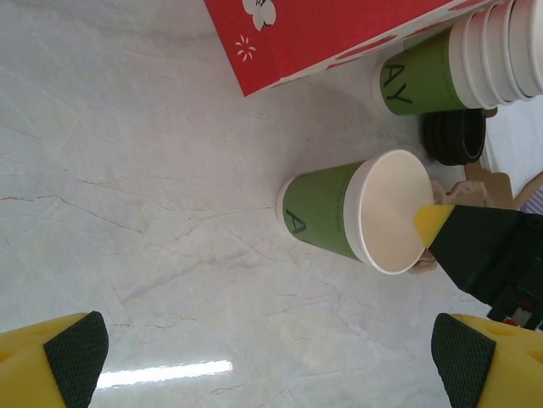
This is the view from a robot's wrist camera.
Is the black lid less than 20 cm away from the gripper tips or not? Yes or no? no
